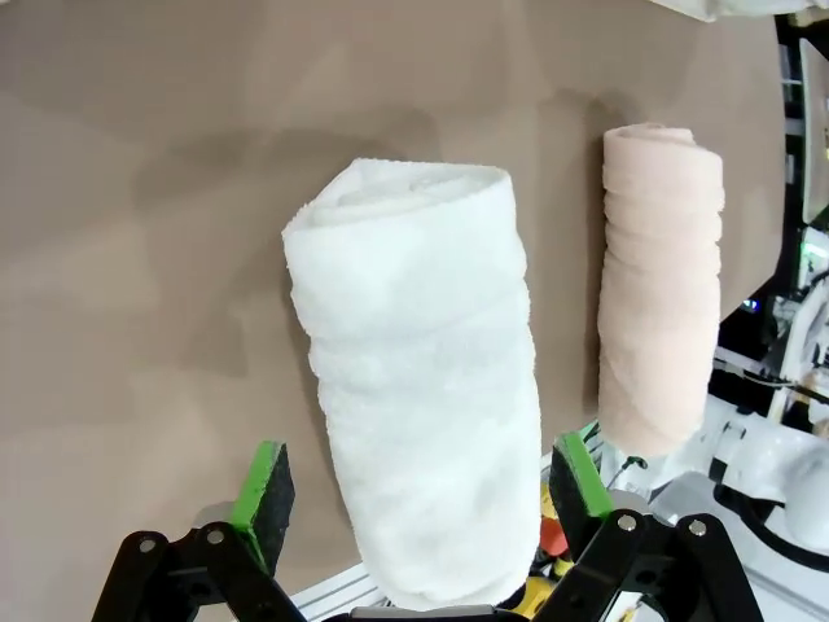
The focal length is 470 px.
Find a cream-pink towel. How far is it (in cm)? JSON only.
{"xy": [661, 285], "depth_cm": 24.5}
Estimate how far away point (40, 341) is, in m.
0.136
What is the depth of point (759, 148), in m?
0.437
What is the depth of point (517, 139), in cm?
23.1
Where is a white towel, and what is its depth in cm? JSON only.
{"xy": [421, 428], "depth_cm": 16.0}
